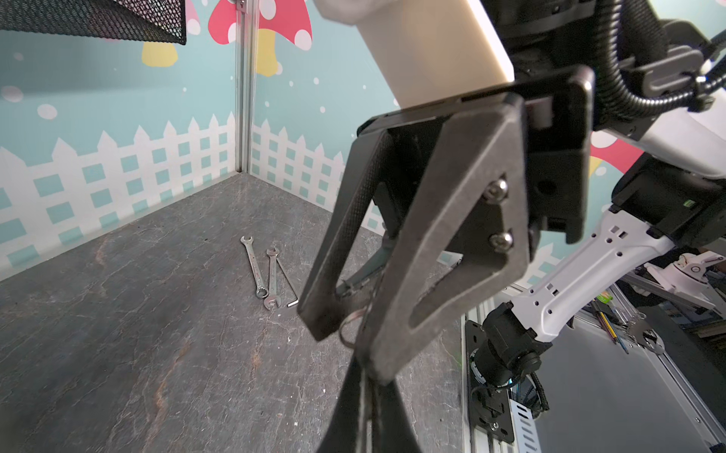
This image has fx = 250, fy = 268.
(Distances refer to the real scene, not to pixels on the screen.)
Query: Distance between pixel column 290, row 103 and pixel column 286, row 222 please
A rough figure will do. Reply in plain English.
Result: approx 31 centimeters
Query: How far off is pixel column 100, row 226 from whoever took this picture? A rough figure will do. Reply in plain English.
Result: Roughly 50 centimeters.
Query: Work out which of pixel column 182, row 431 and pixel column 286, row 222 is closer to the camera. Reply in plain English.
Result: The closer one is pixel column 182, row 431.
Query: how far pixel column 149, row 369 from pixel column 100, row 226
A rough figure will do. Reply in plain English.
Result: I get 34 centimeters.
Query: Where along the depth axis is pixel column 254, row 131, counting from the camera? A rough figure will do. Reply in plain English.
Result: I'd say 77 centimeters.
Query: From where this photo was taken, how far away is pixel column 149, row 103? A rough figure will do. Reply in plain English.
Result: 51 centimeters or so.
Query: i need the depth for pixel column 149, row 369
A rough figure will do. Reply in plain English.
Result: 34 centimeters from the camera.
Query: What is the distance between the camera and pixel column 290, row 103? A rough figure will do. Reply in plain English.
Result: It's 70 centimeters away.
